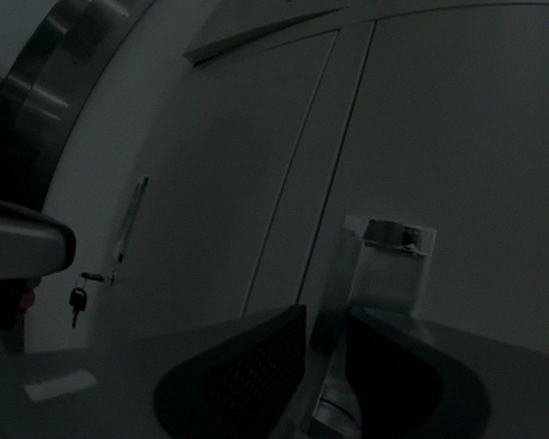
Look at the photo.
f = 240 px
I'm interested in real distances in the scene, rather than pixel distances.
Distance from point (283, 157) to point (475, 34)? Roughly 14.3 cm.
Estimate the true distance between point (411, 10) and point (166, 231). Close to 27.0 cm.
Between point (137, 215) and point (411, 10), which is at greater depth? Point (137, 215).
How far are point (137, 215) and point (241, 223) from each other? About 18.5 cm.
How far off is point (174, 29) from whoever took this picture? 33.4 cm.
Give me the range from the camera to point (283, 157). About 15.2 cm from the camera.
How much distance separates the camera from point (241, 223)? Roughly 16.0 cm from the viewpoint.
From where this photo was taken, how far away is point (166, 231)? I'd estimate 22.2 cm.
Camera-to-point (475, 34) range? About 8.4 cm from the camera.
